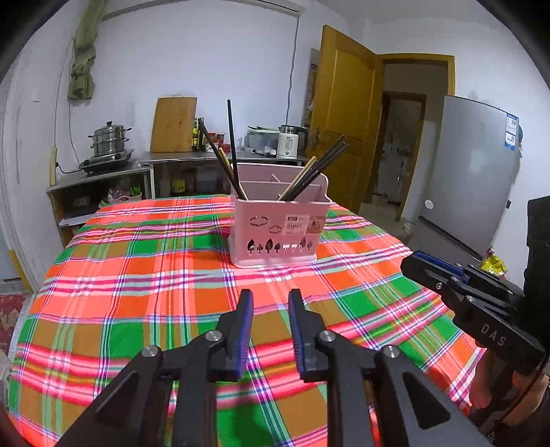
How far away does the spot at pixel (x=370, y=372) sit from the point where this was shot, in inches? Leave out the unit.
2.5

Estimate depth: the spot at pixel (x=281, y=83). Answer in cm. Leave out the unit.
147.0

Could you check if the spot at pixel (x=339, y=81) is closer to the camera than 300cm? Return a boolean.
true

